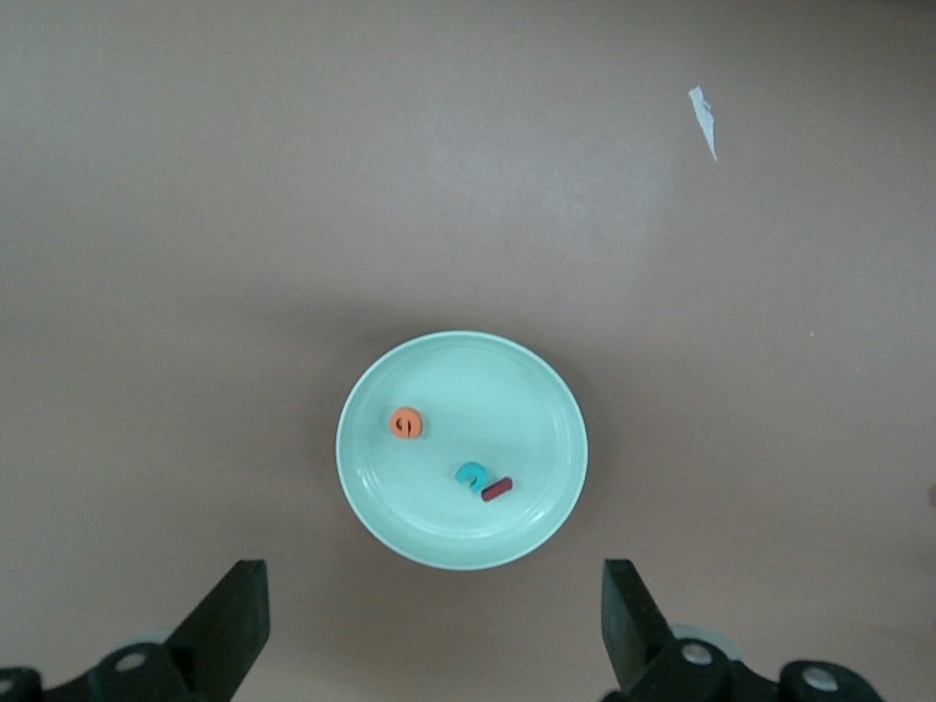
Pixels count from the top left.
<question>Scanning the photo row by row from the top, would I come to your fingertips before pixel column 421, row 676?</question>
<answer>Yes.</answer>
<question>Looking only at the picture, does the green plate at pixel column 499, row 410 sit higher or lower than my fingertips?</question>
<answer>Higher.</answer>
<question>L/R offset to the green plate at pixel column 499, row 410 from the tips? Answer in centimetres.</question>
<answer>3.1 cm to the right.</answer>
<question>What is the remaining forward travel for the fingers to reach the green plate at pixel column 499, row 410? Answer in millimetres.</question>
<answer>Approx. 294 mm.</answer>
